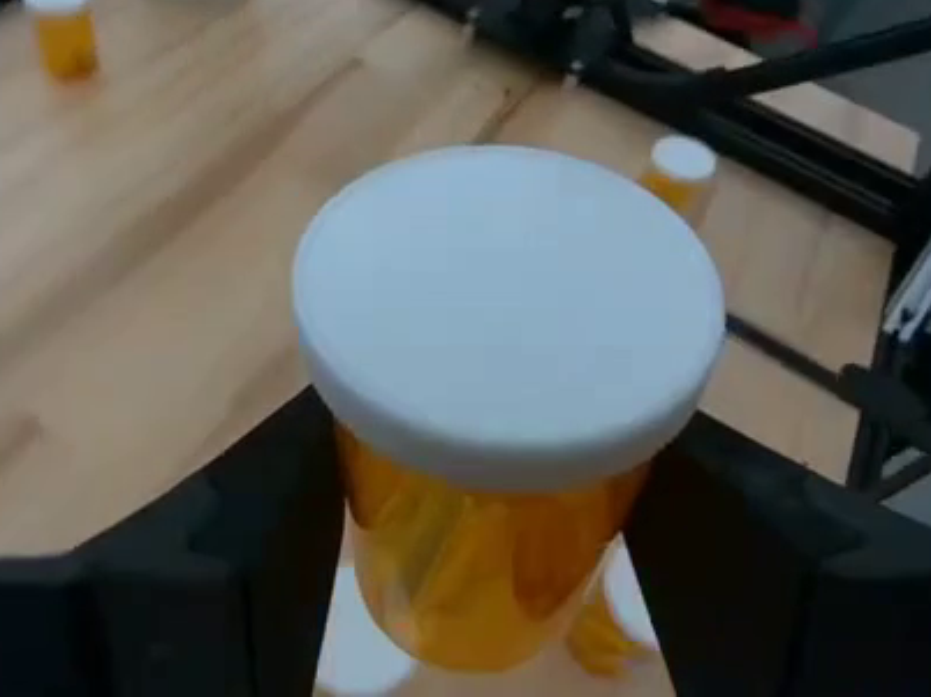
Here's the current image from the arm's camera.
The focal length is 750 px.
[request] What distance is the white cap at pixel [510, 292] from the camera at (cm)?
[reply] Approximately 8.0 cm.
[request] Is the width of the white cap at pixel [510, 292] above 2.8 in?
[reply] No
